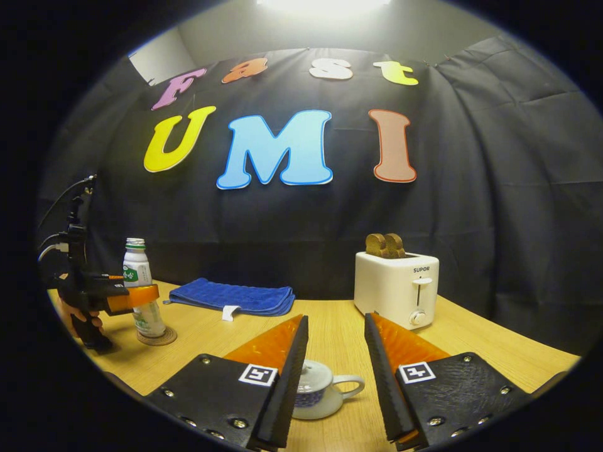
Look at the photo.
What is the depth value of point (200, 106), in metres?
0.613 m
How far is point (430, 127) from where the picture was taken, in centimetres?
53.0 cm
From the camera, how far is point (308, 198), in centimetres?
55.1 cm
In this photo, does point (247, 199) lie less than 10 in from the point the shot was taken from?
no
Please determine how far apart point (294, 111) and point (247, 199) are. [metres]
0.375 m
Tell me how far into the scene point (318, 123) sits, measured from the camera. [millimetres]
564 mm
